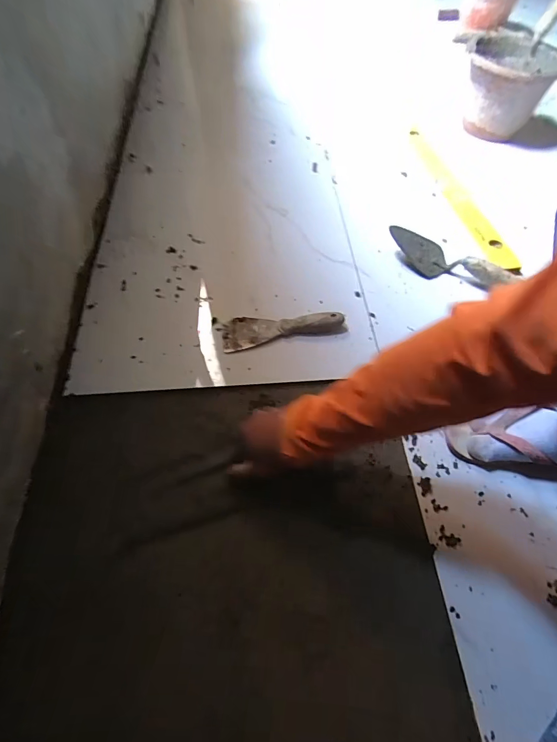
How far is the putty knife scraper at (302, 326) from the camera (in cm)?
62.5
